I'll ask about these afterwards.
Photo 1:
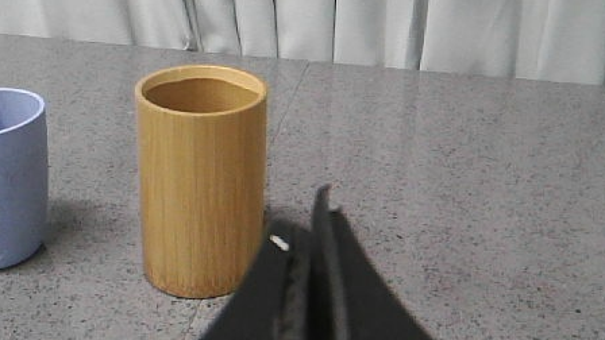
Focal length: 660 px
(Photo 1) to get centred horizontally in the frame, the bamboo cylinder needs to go right.
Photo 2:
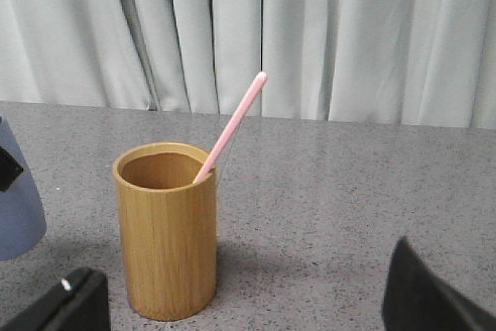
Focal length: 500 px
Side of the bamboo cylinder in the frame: left.
